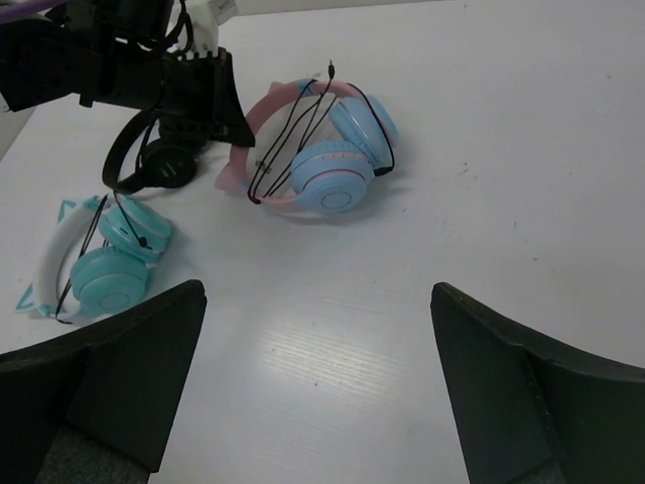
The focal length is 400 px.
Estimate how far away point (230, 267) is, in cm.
48.0
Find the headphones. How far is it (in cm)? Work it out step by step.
Position in the image: (108, 276)
Opposite edges: (75, 316), (128, 199)
Span in pixels = √((128 - 75)² + (316 - 199)²) = 128 px
Real span ≈ 14.9 cm
Distance from the camera = focal length · real span / span in pixels = 400 · 14.9 / 128 = 46.6 cm
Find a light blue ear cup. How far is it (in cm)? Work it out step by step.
Position in the image: (333, 173)
Opposite edges: (292, 182), (373, 171)
Span in pixels = √((373 - 292)² + (182 - 171)²) = 82 px
Real span ≈ 8.7 cm
Distance from the camera = focal length · real span / span in pixels = 400 · 8.7 / 82 = 42.4 cm
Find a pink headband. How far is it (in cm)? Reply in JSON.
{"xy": [234, 180], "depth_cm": 50.3}
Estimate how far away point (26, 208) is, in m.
0.634
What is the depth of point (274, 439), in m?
0.383
